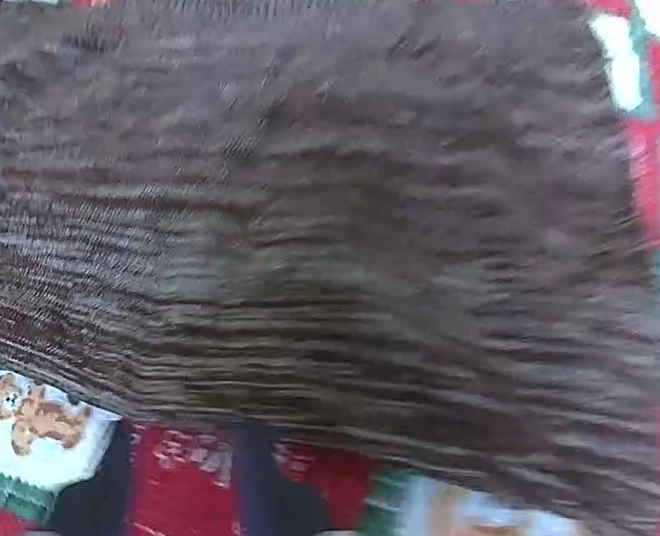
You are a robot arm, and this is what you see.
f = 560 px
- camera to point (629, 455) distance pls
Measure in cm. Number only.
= 14.6
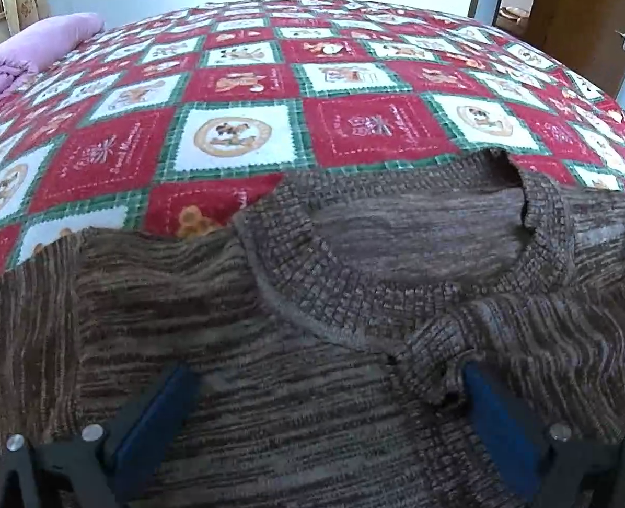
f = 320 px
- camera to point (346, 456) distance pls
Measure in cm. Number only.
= 8.7
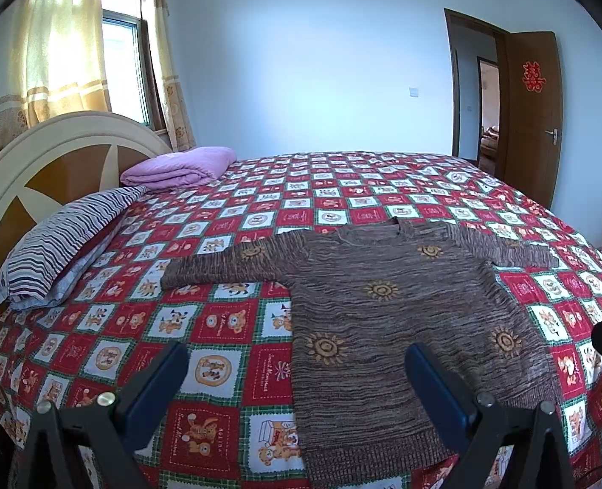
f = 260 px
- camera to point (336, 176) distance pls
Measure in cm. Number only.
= 100.5
